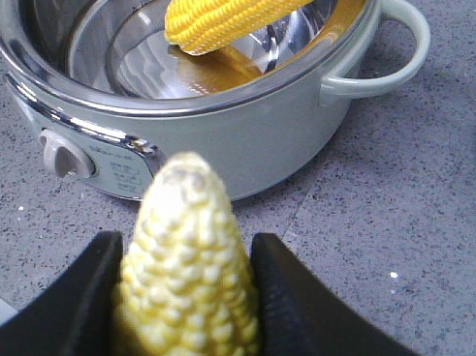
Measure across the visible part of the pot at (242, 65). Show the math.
Actual size ≈ 21.9 cm
Opposite edges: (9, 65), (421, 65)
Size in pixels = 421 - 9 = 412 px
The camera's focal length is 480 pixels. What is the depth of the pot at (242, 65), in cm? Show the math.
Distance = focal length * actual size / size in pixels = 480 * 21.9 / 412 = 25.5 cm
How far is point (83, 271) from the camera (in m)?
0.09
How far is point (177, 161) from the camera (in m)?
0.09
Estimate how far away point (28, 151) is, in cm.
39.4
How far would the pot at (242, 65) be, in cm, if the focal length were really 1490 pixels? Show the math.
Distance = focal length * actual size / size in pixels = 1490 * 21.9 / 412 = 79.2 cm
